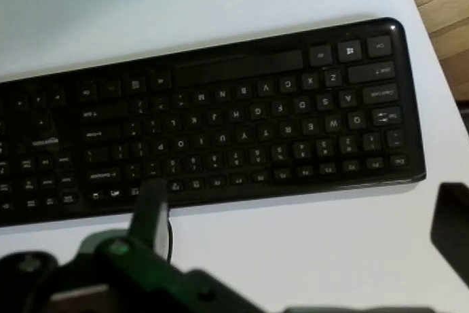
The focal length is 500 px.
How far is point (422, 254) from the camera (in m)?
0.427
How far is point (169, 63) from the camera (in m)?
0.446
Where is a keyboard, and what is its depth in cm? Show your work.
Location: (273, 116)
Opposite edges: (167, 55), (183, 205)
Size in the image = √((183 - 167)² + (205 - 55)²) = 151 px
Real size ≈ 13.5 cm
Depth = focal length · real size / size in the image = 500 · 13.5 / 151 = 44.7 cm
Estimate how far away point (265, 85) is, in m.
0.426
